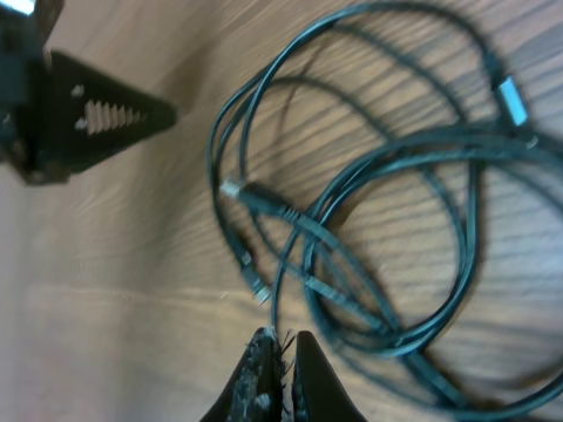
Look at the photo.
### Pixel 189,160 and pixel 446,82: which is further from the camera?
pixel 189,160

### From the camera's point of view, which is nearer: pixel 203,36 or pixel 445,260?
pixel 445,260

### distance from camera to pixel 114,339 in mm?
approx. 421 millimeters

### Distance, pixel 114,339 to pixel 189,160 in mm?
approx. 228 millimeters

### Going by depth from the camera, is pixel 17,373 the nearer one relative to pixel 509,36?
no

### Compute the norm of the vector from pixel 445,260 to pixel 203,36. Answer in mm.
approx. 286 millimeters

